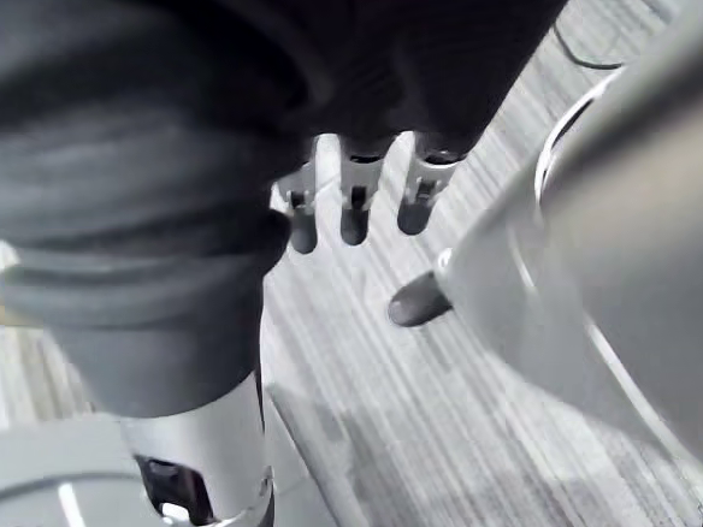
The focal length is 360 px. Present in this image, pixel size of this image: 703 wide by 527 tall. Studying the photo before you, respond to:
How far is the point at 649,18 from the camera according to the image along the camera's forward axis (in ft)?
1.836

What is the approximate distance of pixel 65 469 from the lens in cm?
32.9

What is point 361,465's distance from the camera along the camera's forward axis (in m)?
0.609

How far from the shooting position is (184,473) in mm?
61

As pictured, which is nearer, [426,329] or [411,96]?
[411,96]

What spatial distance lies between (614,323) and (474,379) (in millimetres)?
449

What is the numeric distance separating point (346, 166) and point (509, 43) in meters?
0.085

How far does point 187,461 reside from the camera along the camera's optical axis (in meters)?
0.061

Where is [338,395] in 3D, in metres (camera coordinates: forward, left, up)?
(0.638, 0.024, -0.236)

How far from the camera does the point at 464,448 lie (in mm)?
561

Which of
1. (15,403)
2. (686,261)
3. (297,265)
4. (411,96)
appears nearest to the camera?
(411,96)

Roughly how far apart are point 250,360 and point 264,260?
0.020m

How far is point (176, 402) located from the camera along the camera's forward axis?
5.7cm

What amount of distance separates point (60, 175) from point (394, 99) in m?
0.056

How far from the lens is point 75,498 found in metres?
0.320

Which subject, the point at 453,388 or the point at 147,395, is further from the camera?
the point at 453,388

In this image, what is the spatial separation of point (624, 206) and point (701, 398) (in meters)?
0.080

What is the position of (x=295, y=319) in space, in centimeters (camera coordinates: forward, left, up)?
(68.6, 10.8, -10.7)

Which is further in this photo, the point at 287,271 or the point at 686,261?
the point at 287,271

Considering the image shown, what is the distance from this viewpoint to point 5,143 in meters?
0.036

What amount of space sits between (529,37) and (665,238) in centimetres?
10.1

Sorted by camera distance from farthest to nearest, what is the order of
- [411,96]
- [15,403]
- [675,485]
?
[15,403] → [675,485] → [411,96]

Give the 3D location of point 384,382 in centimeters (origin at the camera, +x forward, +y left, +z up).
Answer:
(61.4, -5.6, -20.3)
